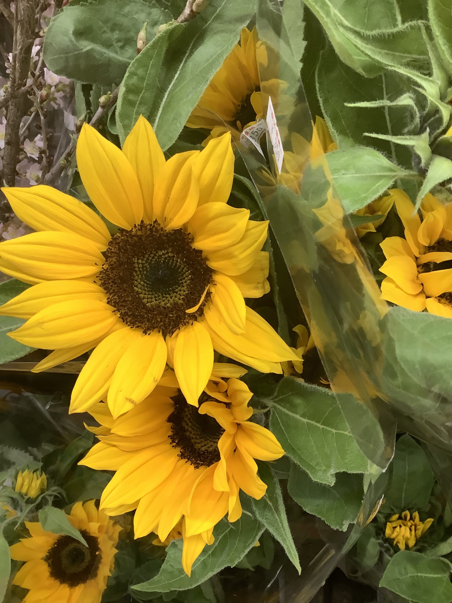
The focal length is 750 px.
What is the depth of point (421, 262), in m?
0.346
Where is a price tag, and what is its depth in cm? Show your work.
Location: (275, 136)
Opposite edges: (269, 96), (280, 173)
Size in the image = √((280 − 269)² + (173 − 96)²) = 78 px
Actual size ≈ 3.6 cm
Depth = focal length × actual size / size in the image = 750 × 3.6 / 78 = 34.6 cm
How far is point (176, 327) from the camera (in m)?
0.374
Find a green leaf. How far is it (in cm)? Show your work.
Location: (208, 558)
Opposite edges: (133, 589), (261, 526)
Size in the image = √((261 − 133)² + (589 − 526)²) = 143 px
Actual size ≈ 7.8 cm
Depth = focal length × actual size / size in the image = 750 × 7.8 / 143 = 40.9 cm
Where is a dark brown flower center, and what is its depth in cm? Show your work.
Location: (155, 277)
Opposite edges: (117, 233), (191, 322)
Size in the image = √((191 − 117)² + (322 − 233)²) = 116 px
Actual size ≈ 5.9 cm
Depth = focal length × actual size / size in the image = 750 × 5.9 / 116 = 38.1 cm
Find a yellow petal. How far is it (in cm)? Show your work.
Location: (67, 325)
Opposite edges: (10, 336), (114, 314)
Size in the image = √((114 − 10)² + (336 − 314)²) = 106 px
Actual size ≈ 4.9 cm
Depth = focal length × actual size / size in the image = 750 × 4.9 / 106 = 34.7 cm
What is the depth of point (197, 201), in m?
0.340
